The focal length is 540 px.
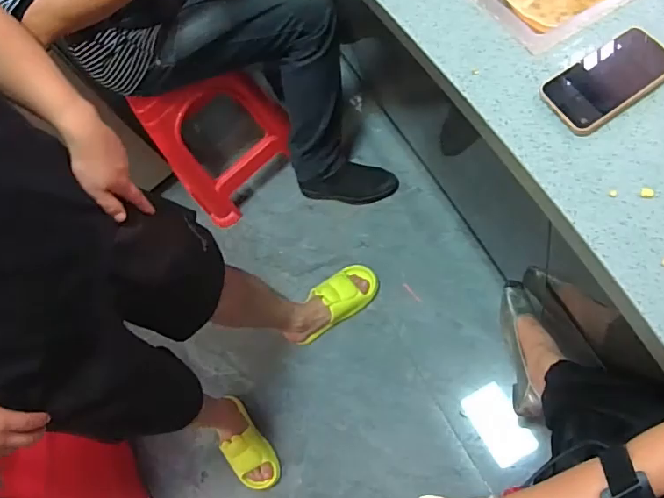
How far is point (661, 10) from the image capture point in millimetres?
483

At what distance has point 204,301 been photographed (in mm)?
891

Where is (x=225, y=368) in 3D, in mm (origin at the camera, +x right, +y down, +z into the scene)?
(-285, 321, 1389)

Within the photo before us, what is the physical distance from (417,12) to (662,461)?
54.6 centimetres

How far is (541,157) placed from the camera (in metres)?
0.47

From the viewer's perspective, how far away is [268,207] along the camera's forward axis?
4.979 ft

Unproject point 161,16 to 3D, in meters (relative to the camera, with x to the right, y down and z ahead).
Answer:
(-0.361, -0.463, 0.992)

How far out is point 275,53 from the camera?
1.13 meters

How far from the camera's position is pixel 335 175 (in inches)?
54.89

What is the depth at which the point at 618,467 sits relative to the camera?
1.070 feet

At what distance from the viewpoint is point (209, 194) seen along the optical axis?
147.0 cm

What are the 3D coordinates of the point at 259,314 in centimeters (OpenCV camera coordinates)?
(-16.2, 14.9, 119.2)

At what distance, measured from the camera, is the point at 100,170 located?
0.62m
